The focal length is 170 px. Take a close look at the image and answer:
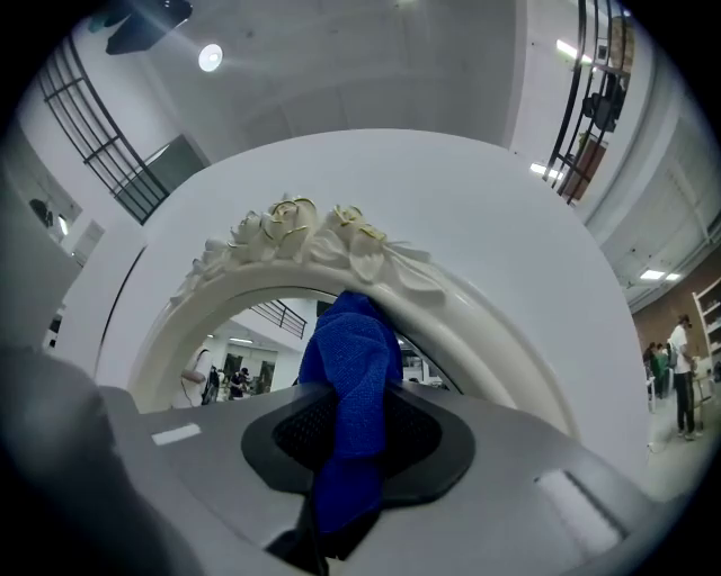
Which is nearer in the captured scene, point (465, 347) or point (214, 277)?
point (465, 347)

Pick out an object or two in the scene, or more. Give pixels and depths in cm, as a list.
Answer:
- blue cloth (355, 372): 9.2 cm

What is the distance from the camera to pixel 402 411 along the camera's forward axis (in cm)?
7.4

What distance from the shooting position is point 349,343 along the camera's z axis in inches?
3.90

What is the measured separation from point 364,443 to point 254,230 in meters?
0.188

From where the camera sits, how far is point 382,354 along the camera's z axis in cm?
9.8

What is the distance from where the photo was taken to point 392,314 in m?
0.116

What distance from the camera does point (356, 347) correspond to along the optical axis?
98 millimetres

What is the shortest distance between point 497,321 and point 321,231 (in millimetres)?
136

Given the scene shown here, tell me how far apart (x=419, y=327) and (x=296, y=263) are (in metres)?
0.107

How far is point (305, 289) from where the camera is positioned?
14.9 cm

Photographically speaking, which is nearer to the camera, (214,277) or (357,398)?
(357,398)

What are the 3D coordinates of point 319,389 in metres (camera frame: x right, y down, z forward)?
(-0.022, 0.055, 0.084)

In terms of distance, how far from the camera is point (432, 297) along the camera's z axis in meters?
0.096

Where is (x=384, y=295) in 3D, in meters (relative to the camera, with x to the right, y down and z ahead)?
(0.016, 0.004, 0.110)

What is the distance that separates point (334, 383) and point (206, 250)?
0.647 ft

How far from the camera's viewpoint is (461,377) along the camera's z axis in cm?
9.5
